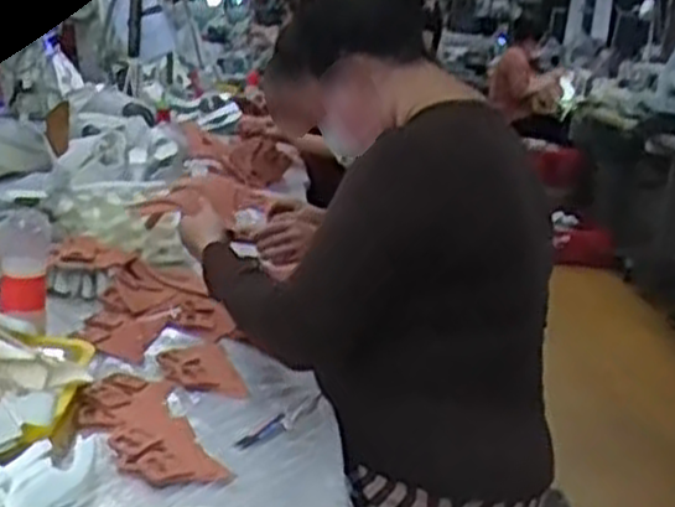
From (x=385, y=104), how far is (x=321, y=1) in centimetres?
17.8

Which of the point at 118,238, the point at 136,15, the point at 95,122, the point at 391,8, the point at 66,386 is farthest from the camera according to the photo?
the point at 136,15

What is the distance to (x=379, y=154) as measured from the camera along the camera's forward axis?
3.794 feet

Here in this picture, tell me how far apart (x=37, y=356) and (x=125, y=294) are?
0.387 metres

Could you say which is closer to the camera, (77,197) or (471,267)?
(471,267)

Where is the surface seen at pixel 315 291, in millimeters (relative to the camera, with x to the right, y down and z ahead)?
(-28, 48, 1233)

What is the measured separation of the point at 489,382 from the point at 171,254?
2.349 ft

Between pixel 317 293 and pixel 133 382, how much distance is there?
257 mm

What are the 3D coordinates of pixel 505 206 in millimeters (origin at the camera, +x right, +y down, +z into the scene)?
(206, -58, 1197)

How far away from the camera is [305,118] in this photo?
1.480m

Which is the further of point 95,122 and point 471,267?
point 95,122

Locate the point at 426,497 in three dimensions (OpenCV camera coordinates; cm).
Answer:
(10.8, 29.6, 118.8)

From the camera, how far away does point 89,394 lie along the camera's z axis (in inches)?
46.28

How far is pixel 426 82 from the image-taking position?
1281 mm

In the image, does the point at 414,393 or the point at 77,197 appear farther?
the point at 77,197

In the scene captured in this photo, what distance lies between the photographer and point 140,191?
5.637 ft

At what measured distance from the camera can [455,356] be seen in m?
1.210

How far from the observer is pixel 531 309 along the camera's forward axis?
1.263m

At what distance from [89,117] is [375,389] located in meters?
1.397

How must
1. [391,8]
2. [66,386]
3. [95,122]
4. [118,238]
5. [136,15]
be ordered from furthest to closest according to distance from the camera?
[136,15]
[95,122]
[118,238]
[391,8]
[66,386]

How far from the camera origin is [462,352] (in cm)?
121.1

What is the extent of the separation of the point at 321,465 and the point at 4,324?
0.456 metres

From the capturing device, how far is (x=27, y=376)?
1.145 metres
